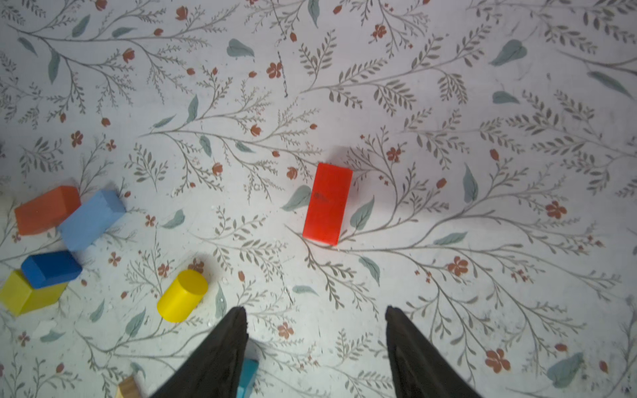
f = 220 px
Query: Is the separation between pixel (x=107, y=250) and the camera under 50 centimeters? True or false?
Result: true
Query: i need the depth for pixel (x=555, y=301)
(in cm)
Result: The depth is 18.2 centimeters.
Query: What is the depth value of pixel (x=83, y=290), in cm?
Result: About 23.6 centimeters from the camera.
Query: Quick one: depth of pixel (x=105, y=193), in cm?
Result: Roughly 22.8 centimeters from the viewpoint.
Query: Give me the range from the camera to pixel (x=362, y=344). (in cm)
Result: 19.7 centimeters from the camera.
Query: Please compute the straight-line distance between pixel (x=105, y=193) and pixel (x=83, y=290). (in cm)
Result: 10.2 centimeters or so.
